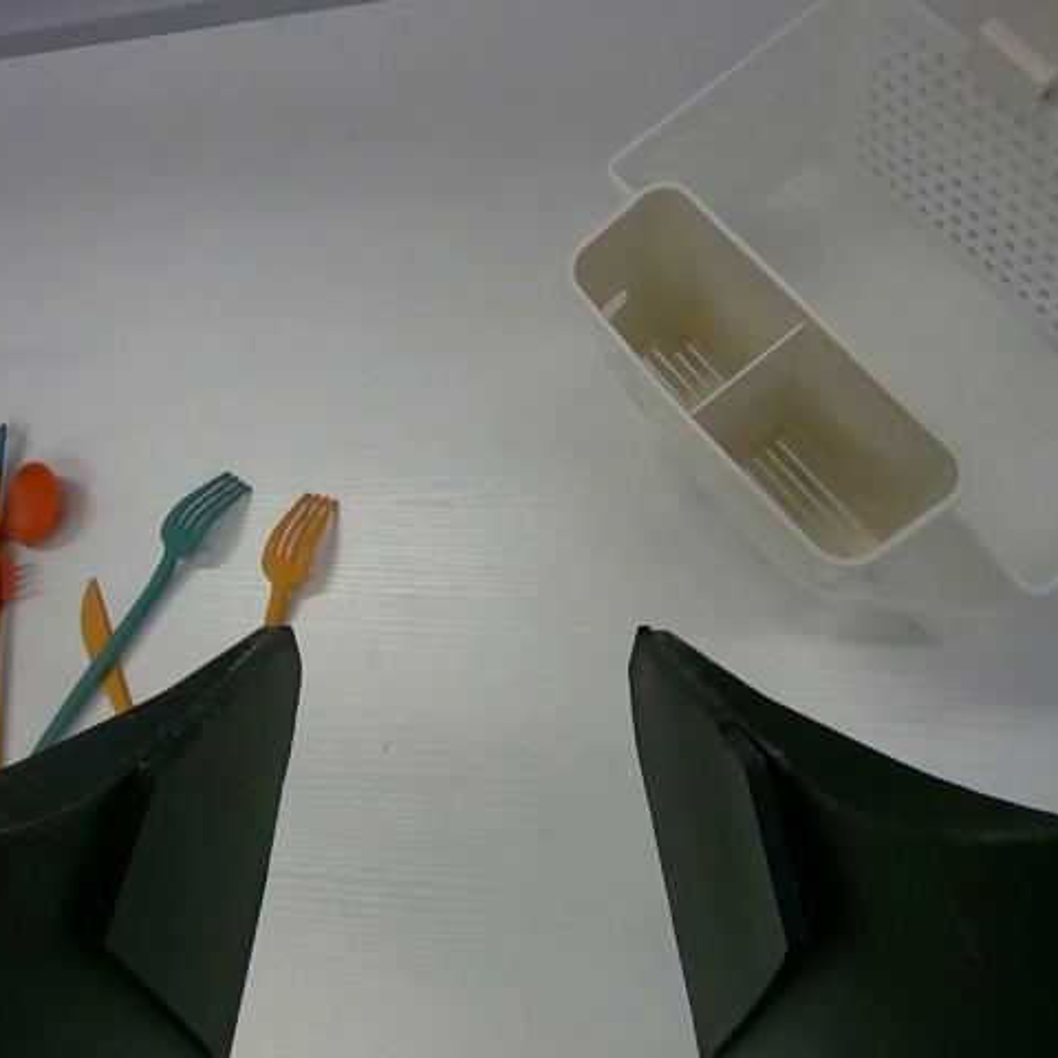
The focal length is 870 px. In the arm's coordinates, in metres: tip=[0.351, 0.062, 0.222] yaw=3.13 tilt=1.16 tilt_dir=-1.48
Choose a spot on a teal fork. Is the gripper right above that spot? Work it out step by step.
Teal fork: at (206, 505)
Going straight down, the gripper lands at: (590, 728)
Gap right in the picture ≈ -0.178 m
Gap up in the picture ≈ 0.107 m
Picture right, in the arm's axes = (cos(yaw), sin(yaw)) = (cos(3.13), sin(3.13)) = (-1.000, 0.012)
Picture up, in the arm's axes = (-sin(yaw), cos(yaw)) = (-0.012, -1.000)
Move = gap right * picture right + gap up * picture up = -0.178 * (-1.000, 0.012) + 0.107 * (-0.012, -1.000) = (0.177, -0.109) m
Target = tip + move = (0.351, 0.062) + (0.177, -0.109) = (0.528, -0.047) m
Length of the move = sqrt(0.177^2 + (-0.109)^2) = 0.208 m
Lined up (within 0.02 m)? 0.208 >= 0.02, so no
